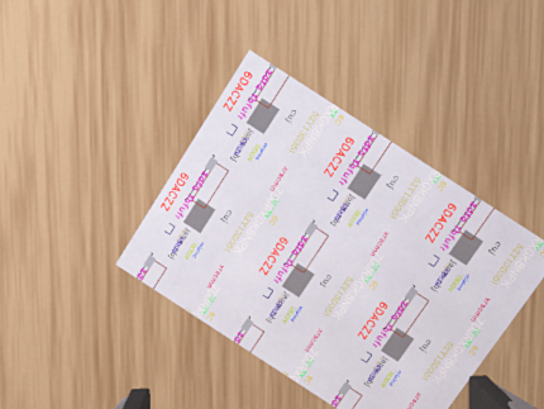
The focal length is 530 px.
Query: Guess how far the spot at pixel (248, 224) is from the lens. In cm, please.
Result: About 43.8 cm
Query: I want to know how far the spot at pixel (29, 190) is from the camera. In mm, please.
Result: About 444 mm
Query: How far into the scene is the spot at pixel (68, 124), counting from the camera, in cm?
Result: About 43.5 cm
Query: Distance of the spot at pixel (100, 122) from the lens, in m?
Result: About 0.433 m
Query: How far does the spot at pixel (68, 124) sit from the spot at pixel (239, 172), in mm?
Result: About 147 mm
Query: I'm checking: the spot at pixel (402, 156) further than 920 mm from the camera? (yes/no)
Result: No
